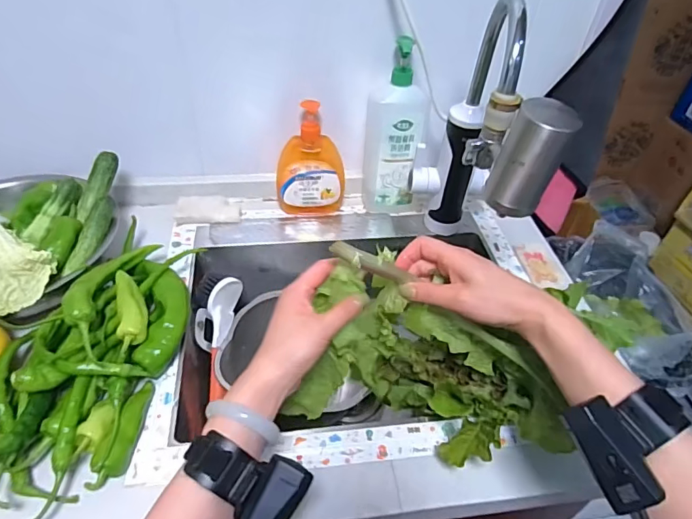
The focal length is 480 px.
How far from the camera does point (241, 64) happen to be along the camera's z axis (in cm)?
83.2

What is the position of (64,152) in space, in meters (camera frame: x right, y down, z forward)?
(-0.542, -0.208, 0.917)

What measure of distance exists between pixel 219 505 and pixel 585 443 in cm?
26.3

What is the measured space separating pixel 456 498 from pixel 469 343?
0.164 meters

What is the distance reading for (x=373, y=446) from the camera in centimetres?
52.7

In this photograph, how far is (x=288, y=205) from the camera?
78.4 cm

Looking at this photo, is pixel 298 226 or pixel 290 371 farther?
pixel 298 226

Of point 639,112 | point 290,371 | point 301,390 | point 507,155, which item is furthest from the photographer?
point 639,112

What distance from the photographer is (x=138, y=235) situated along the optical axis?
2.431ft

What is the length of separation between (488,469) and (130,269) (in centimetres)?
51.0

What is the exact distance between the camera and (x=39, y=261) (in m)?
0.554

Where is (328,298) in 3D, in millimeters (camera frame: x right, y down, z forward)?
(-16, 37, 461)

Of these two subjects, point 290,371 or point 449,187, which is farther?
point 449,187

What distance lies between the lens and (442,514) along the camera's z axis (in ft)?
1.633

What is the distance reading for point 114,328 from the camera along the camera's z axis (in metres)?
0.549

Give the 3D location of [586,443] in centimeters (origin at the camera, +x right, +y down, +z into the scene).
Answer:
(16.0, 12.3, 32.4)

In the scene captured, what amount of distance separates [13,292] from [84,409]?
0.161 metres

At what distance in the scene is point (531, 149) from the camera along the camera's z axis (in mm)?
446

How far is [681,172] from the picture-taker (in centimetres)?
139.8

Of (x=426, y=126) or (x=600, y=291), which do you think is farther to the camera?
(x=600, y=291)

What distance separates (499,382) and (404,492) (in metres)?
0.151

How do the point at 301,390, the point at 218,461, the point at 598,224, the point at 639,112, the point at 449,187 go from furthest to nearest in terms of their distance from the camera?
1. the point at 639,112
2. the point at 598,224
3. the point at 449,187
4. the point at 301,390
5. the point at 218,461

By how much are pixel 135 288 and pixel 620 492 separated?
20.27 inches
